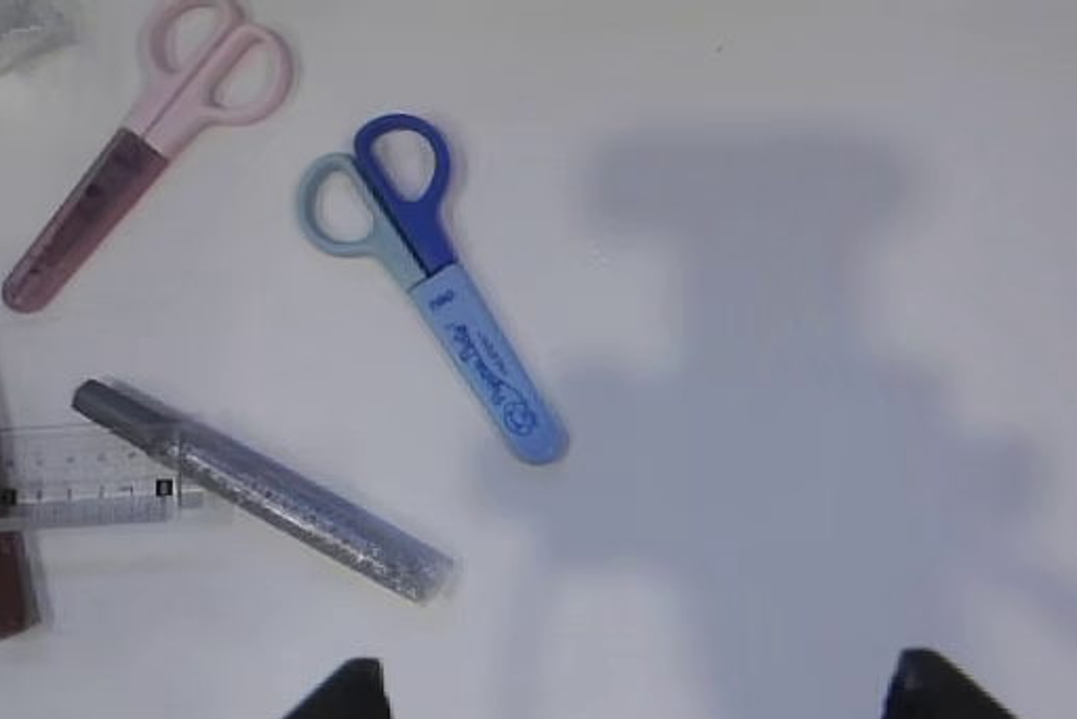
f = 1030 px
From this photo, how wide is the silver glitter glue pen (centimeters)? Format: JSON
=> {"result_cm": 1.8}
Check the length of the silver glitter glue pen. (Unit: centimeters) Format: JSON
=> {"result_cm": 13.1}
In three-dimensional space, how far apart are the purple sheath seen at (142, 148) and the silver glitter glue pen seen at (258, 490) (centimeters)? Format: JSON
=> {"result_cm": 12.2}
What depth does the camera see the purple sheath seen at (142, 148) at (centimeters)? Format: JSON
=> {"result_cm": 34.0}
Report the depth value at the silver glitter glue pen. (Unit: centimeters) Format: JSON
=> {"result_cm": 31.6}
